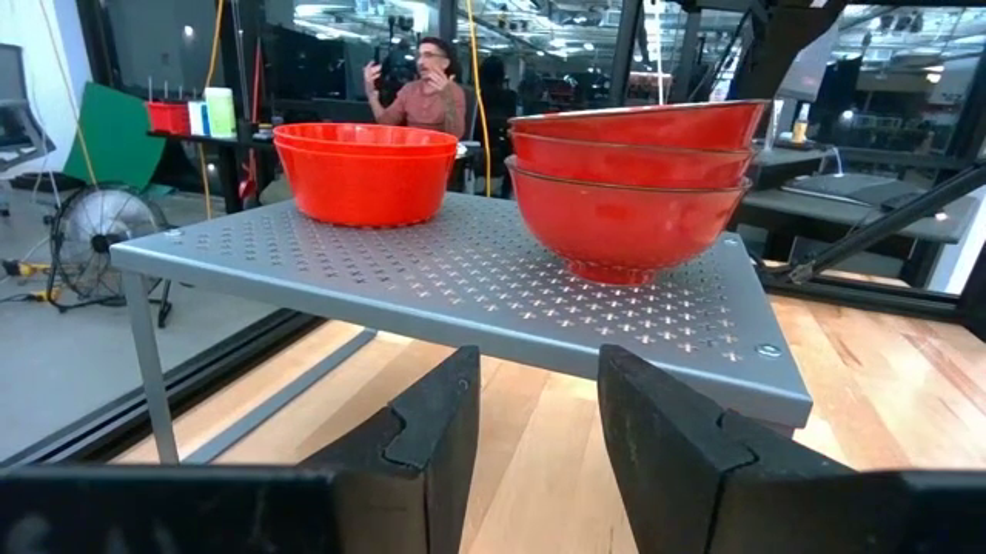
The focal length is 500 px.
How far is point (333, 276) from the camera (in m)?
0.242
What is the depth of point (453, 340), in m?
0.204
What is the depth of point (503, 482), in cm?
32.6
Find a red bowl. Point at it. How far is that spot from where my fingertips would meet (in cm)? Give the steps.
Where the fingertips would meet: pixel (543, 367), depth ≈ 11.0 cm
Red bowl: pixel (367, 171), depth ≈ 30.7 cm
Forward = object depth - fingertip depth = 30.7 - 11.0 = 19.7 cm
Right of the fingertips ≈ -9.0 cm
Down from the fingertips ≈ -8.6 cm
Total distance = √(forward² + right² + down²) = √(19.7² + (-9.0)² + (-8.6)²) = 23.3 cm
